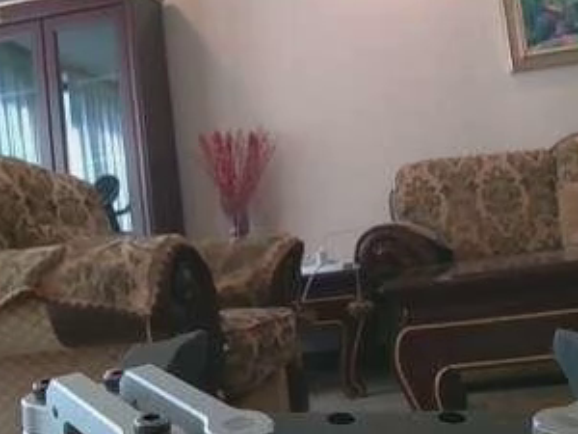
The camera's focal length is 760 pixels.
The segment joining the surface at [405, 257] and the surface at [513, 307] has a length of 1.3 m.
Measured from the camera, the surface at [478, 313] is 1.6 m away.
From the lens, the surface at [122, 311] is about 1.5 m away.
Depth-wise, of the surface at [405, 257] and the surface at [515, 168], the nearer is the surface at [405, 257].
The distance between the lens and the surface at [536, 93] is 3.7 m.
The distance from the camera to the surface at [513, 307] comes out to 1.6 m.
The z-distance from the camera to the surface at [532, 342] is 1.6 m.
